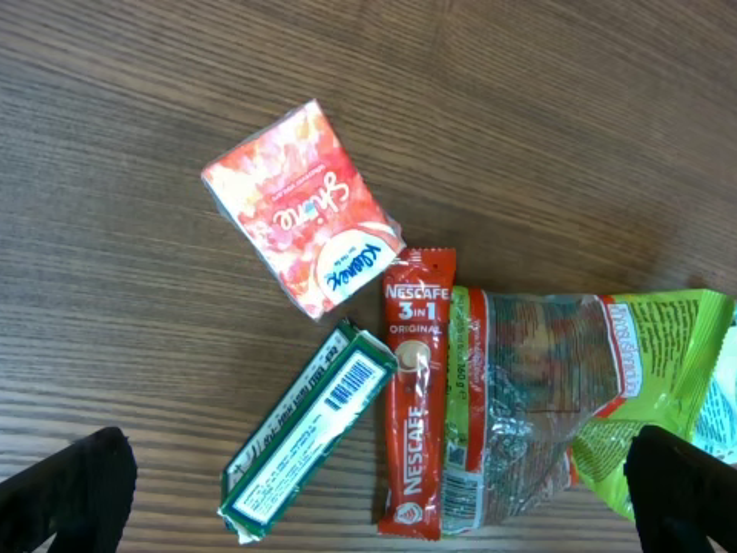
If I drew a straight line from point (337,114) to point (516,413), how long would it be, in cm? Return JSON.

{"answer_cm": 16.6}

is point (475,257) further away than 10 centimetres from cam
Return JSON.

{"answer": true}

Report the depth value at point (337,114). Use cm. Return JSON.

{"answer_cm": 22.1}

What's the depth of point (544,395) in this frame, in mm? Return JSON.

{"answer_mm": 241}

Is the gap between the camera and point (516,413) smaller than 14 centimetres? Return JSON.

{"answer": false}

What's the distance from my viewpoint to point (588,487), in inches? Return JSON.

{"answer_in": 11.8}

